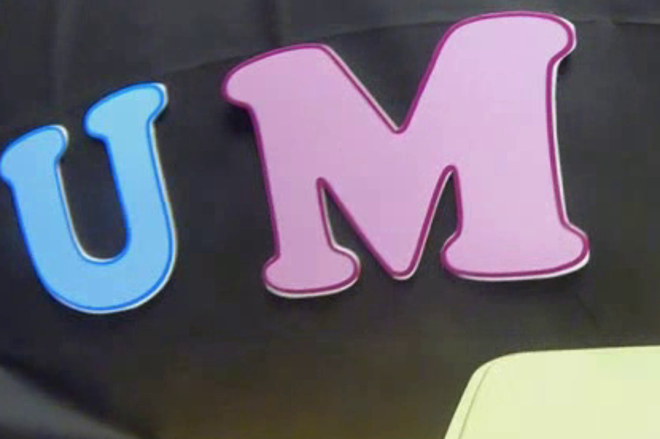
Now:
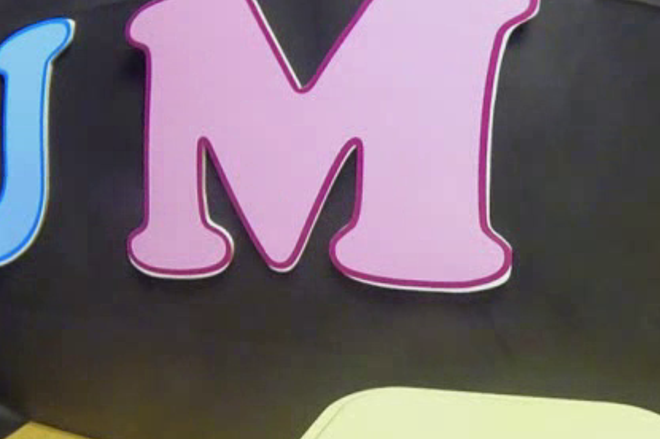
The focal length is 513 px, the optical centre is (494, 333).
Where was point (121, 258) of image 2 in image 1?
[256, 286]
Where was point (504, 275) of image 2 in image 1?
[584, 259]
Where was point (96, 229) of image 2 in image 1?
[222, 265]
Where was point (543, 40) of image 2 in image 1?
[583, 67]
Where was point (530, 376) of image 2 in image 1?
[619, 338]
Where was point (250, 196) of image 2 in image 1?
[369, 221]
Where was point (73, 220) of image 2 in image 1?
[197, 259]
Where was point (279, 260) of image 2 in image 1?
[400, 270]
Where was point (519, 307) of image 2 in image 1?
[598, 283]
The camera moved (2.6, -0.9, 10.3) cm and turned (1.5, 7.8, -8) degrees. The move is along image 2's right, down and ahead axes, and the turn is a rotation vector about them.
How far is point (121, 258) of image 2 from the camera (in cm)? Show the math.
Same point in image 1: (256, 286)
Lens distortion: too large to triangulate
Depth by eye ≈ 39.7 cm
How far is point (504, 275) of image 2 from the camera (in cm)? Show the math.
Same point in image 1: (584, 259)
Lens distortion: too large to triangulate
Depth by eye ≈ 41.4 cm
